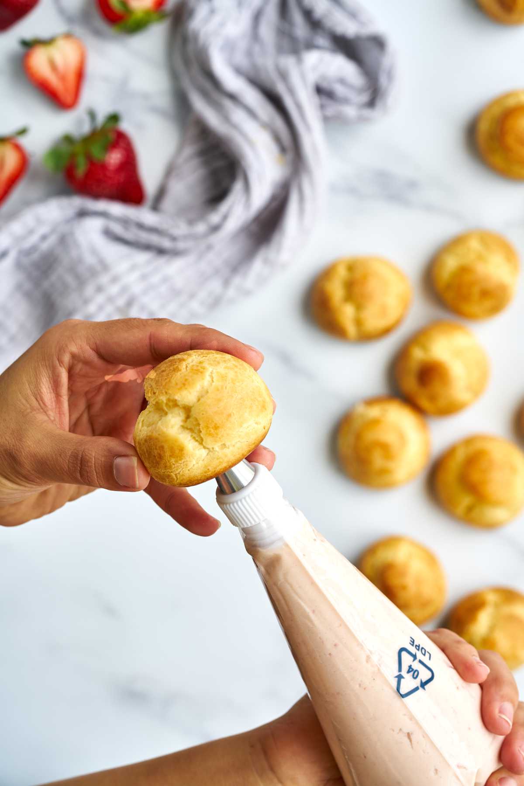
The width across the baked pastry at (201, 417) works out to 4.5cm.
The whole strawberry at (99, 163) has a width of 4.4cm.
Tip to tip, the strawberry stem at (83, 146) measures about 4.5cm.
